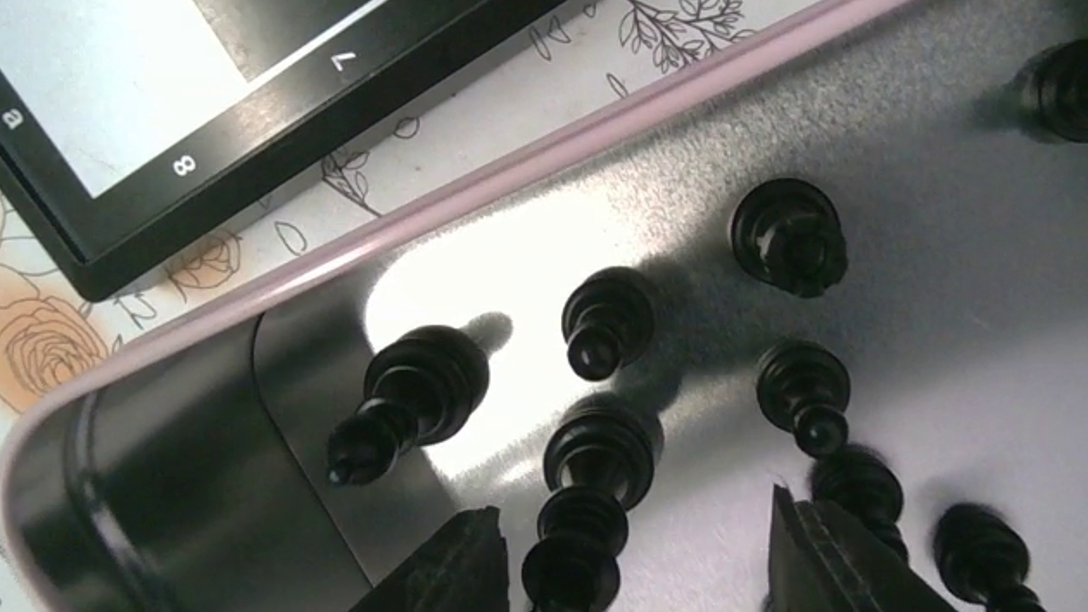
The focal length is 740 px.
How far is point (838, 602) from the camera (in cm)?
7.5
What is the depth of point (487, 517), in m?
0.091
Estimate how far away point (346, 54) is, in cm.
11.1
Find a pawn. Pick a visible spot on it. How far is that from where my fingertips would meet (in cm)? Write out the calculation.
Where the fingertips would meet: at (653, 548), depth ≈ 9.5 cm
Pawn: at (983, 559), depth ≈ 12.6 cm
Ahead = object depth - fingertip depth = 12.6 - 9.5 = 3.1 cm
Right of the fingertips ≈ 5.7 cm
Down from the fingertips ≈ 1.3 cm
Straight-line distance = sqrt(ahead^2 + right^2 + down^2) = sqrt(3.1^2 + 5.7^2 + 1.3^2) = 6.6 cm
